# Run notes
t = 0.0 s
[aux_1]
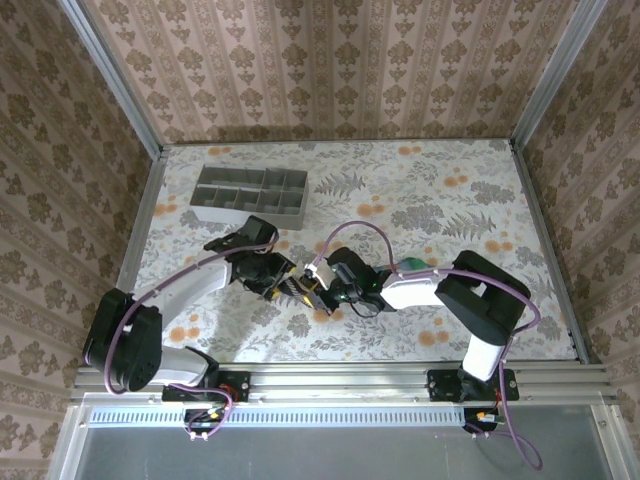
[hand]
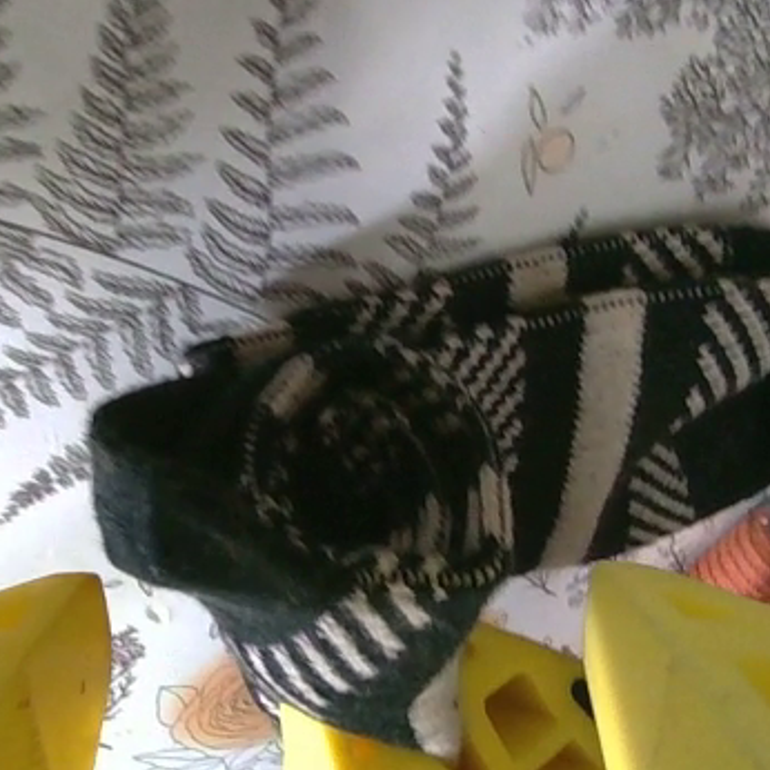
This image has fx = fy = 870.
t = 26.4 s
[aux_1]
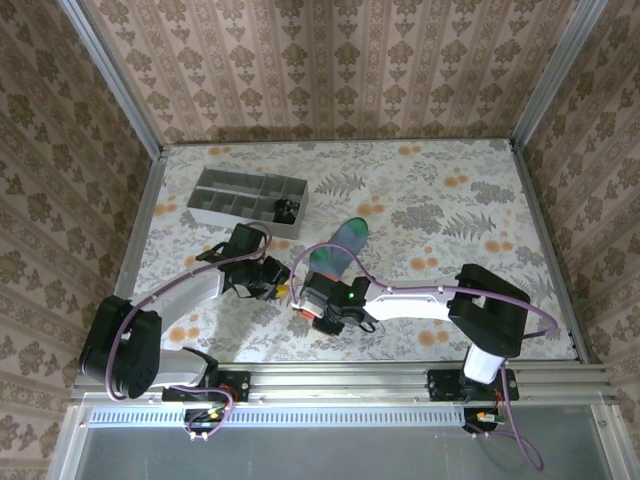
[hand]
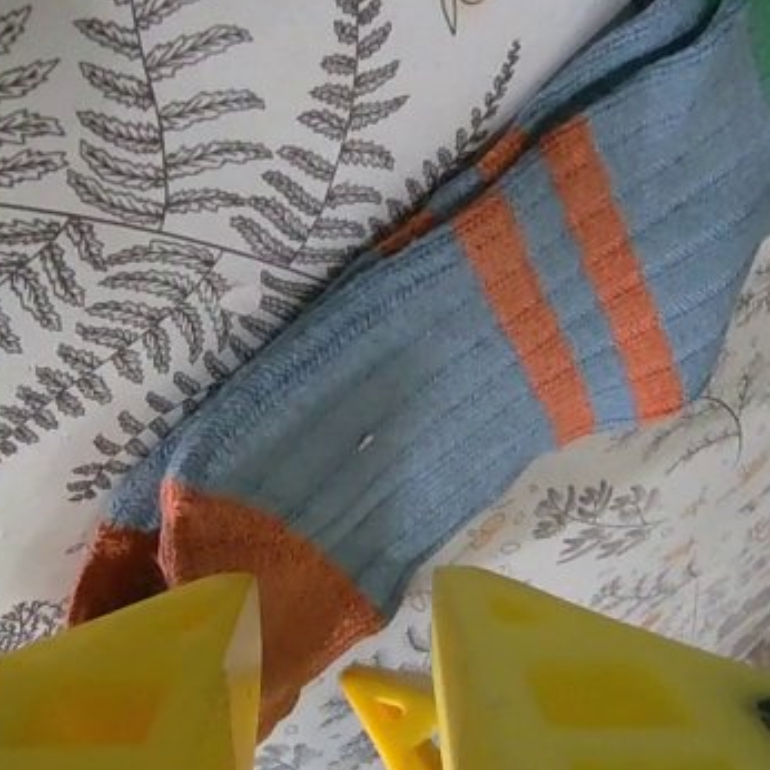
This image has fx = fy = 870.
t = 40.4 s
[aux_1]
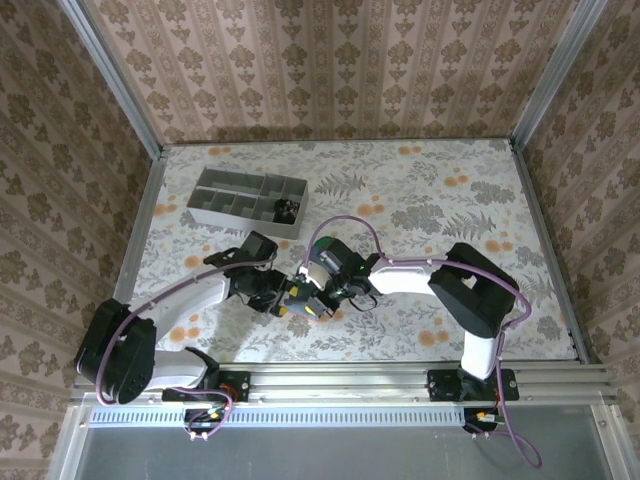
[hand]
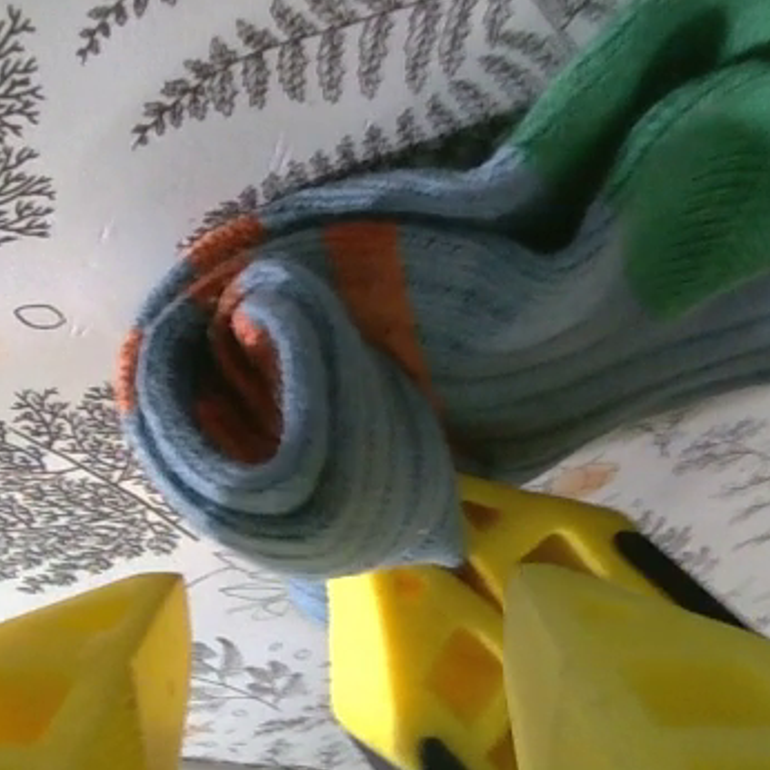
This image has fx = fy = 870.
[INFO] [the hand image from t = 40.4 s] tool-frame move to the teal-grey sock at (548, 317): right by 2.8 cm, up by 1.6 cm and forward by 3.8 cm
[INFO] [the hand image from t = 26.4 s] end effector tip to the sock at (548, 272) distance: 8.5 cm
